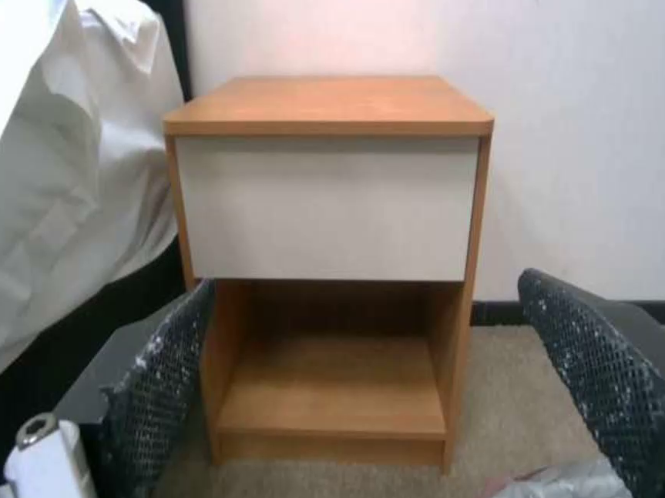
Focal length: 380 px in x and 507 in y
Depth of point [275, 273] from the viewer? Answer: 52.2 centimetres
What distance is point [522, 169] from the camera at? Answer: 79.9 centimetres
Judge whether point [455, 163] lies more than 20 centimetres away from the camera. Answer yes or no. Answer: yes
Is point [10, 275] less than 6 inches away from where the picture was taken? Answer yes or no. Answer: no
